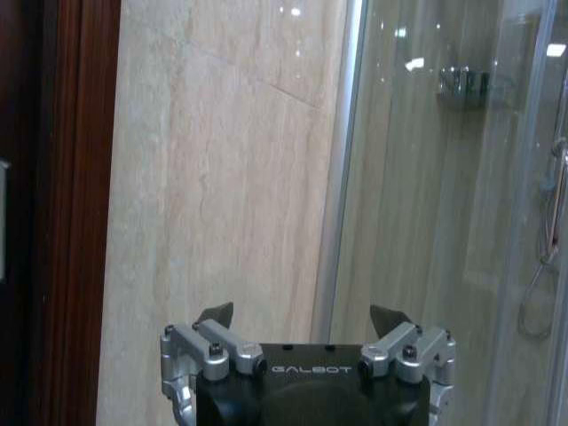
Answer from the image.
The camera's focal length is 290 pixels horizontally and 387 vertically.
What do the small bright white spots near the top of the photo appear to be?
Reflections of lights
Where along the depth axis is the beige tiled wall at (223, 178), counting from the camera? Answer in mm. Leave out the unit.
556
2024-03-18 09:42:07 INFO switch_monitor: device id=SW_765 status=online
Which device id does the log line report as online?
SW_765
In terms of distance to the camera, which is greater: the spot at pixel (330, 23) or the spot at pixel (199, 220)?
spot at pixel (330, 23)
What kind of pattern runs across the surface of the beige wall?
Marble-like vertical streaks
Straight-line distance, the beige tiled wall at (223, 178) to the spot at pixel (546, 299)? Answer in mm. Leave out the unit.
589
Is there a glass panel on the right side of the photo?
Yes, there is a glass panel on the right.
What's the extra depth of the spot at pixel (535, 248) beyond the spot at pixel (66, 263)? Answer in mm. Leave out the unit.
101
